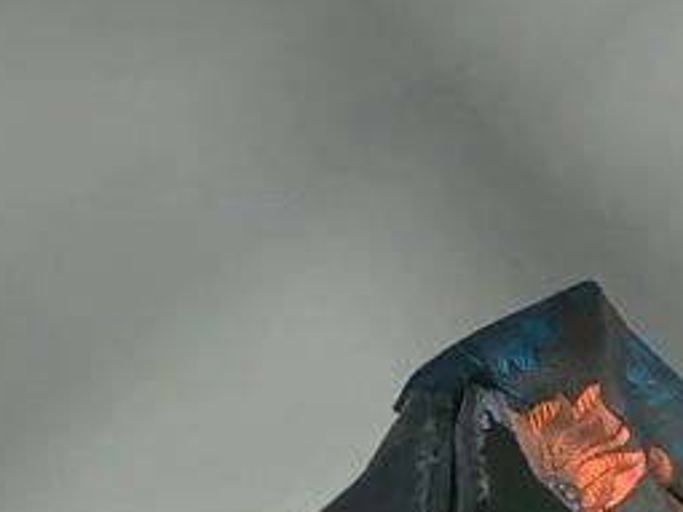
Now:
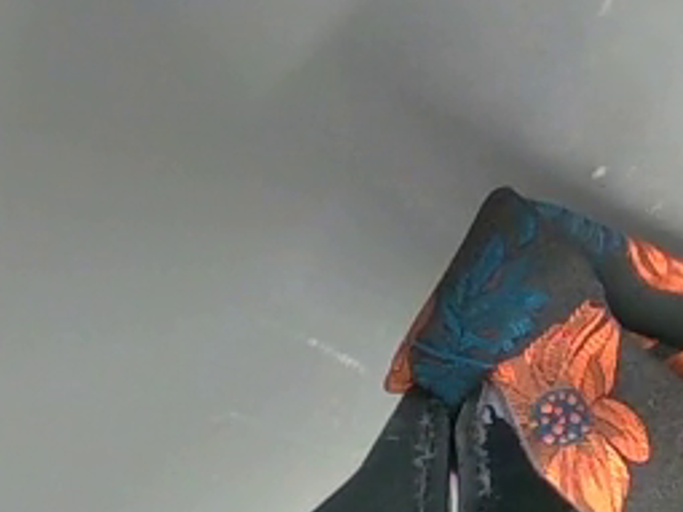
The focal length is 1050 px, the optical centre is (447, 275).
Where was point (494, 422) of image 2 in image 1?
on the gripper
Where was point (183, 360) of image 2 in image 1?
[419, 248]
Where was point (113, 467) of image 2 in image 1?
[329, 321]
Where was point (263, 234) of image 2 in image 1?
[521, 166]
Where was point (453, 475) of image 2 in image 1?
on the gripper
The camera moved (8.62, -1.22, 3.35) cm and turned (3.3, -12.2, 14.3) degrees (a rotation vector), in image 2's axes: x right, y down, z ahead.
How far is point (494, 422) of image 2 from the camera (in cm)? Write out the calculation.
Same point in image 1: it moves with the camera, so can't triangulate
Depth ≈ 12.7 cm
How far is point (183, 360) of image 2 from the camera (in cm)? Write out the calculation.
Same point in image 1: (419, 248)
Lens distortion: small
Without the rotation = (419, 248) rotated by (-3.3, 12.2, -14.3) degrees = (644, 288)
Disparity in x = 644 - 183 = 461 px
Pixels from centre = 644 - 447 = 197 px
Depth = (focal length · move right - pixels from centre · move ahead) / disparity = (1050 · 8.62 - 197 · 3.35) / 461 = (9051 - 659.95) / 461 = 8391.05 / 461 = 18.2 cm
